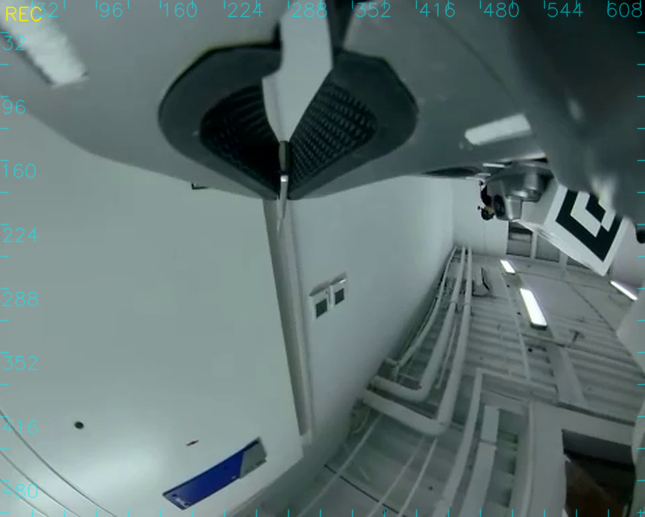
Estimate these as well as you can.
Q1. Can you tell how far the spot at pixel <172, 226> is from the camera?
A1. 25.3 cm

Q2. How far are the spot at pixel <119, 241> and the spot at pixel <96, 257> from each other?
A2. 3.9 cm

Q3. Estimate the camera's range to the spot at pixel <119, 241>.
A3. 19.6 cm

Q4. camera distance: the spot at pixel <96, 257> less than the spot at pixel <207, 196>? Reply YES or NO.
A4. YES

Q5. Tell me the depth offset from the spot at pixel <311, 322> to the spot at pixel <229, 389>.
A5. -29.0 cm

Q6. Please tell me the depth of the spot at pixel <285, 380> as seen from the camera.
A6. 43.4 cm

